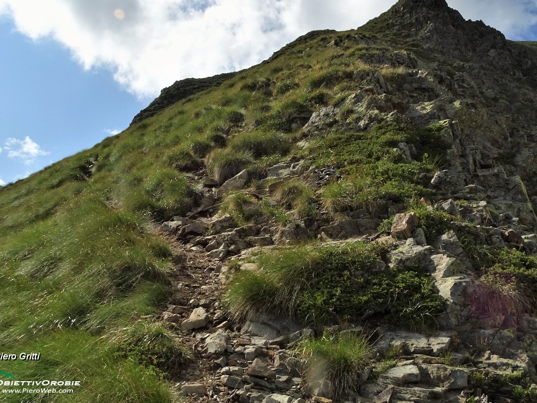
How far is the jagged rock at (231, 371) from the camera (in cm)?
494.1
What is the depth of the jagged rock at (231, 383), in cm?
480.5
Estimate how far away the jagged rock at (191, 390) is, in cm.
463.7
